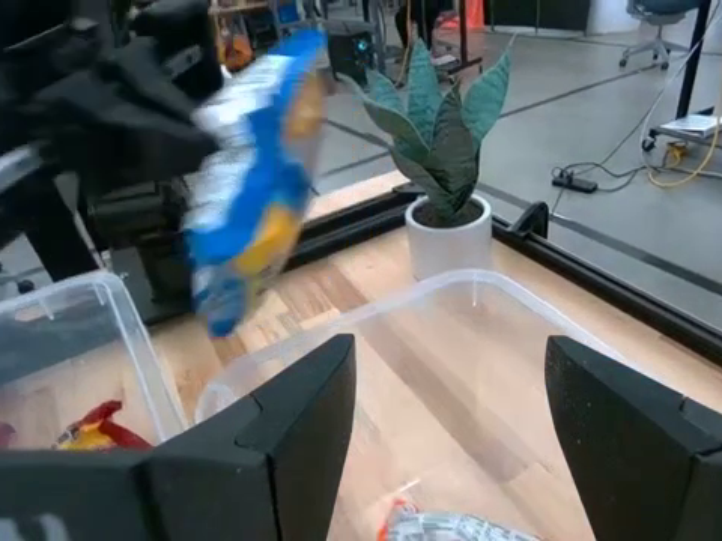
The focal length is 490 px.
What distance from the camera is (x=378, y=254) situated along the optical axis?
0.627 metres

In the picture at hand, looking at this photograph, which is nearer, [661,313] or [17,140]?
[17,140]

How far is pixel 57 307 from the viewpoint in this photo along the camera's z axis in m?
0.365

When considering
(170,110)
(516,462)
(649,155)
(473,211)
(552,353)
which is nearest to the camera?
(552,353)

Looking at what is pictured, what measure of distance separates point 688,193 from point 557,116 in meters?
1.411

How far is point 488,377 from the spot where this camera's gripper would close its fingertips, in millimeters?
320

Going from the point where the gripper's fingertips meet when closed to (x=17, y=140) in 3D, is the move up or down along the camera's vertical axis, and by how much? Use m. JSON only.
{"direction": "up", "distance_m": 0.078}

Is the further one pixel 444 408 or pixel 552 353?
pixel 444 408

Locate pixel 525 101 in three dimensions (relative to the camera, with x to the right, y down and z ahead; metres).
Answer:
(1.312, -1.344, 3.673)

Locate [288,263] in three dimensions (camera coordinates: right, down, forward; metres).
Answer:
(-0.091, -0.009, 0.625)

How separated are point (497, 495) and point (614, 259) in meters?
1.810

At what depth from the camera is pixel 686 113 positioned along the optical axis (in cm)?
270.5

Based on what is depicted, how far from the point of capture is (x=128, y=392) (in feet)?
1.566

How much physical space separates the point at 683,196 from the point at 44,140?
8.617ft

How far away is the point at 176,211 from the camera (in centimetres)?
52.7

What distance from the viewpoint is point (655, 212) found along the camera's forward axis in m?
2.103

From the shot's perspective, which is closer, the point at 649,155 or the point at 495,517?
the point at 495,517

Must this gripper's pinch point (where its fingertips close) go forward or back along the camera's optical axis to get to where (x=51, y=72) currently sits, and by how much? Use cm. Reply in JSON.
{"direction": "forward", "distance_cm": 13.3}

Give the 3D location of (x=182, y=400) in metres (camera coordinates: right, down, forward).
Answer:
(-0.164, 0.121, 0.463)

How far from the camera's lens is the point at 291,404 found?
0.071m

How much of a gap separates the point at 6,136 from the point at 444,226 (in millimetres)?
396

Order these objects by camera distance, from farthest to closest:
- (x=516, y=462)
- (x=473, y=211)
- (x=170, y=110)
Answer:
1. (x=473, y=211)
2. (x=516, y=462)
3. (x=170, y=110)

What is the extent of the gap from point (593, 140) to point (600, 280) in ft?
9.392

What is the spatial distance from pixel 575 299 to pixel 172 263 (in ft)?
1.454

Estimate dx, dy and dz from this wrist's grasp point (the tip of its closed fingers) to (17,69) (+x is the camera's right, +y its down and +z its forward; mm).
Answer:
(-179, -111, 126)

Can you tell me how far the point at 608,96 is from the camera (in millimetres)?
3556

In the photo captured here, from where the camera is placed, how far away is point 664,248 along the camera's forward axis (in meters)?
1.865
